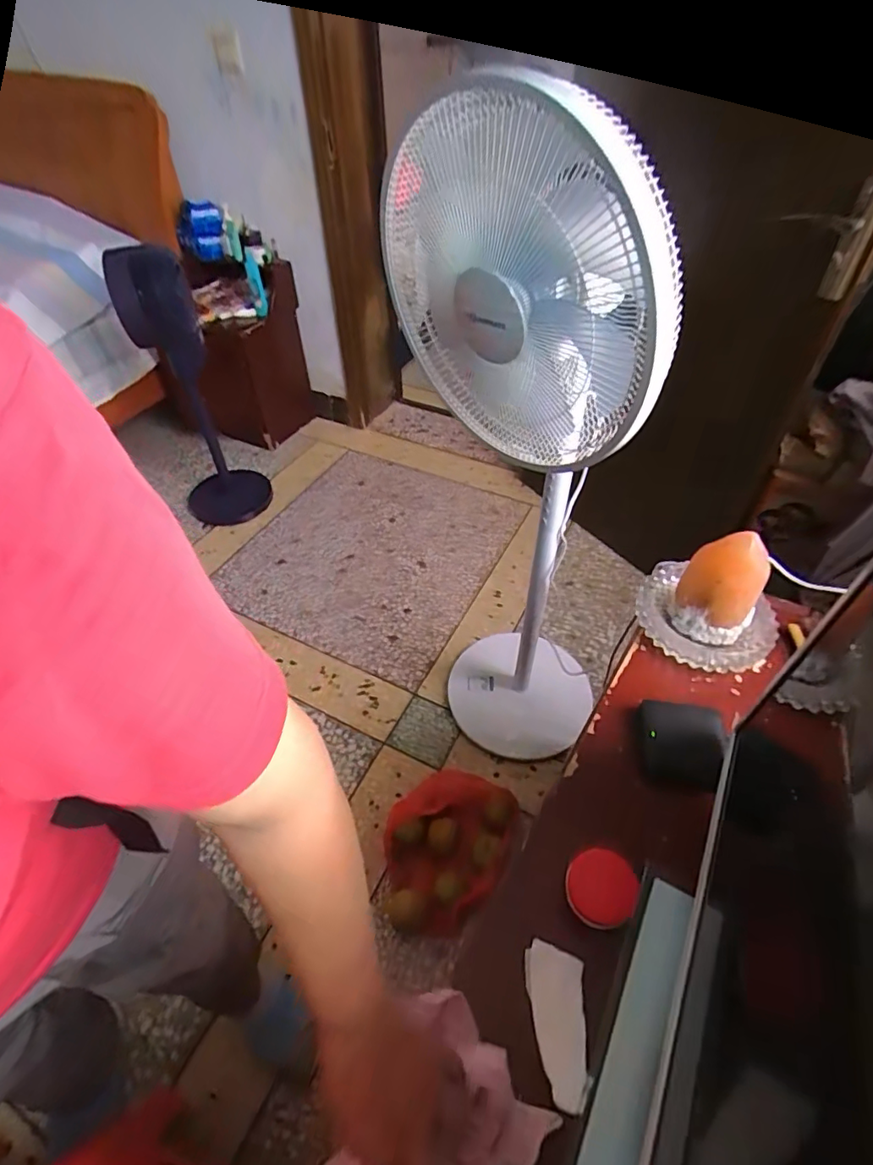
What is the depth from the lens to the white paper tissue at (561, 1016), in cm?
49.7
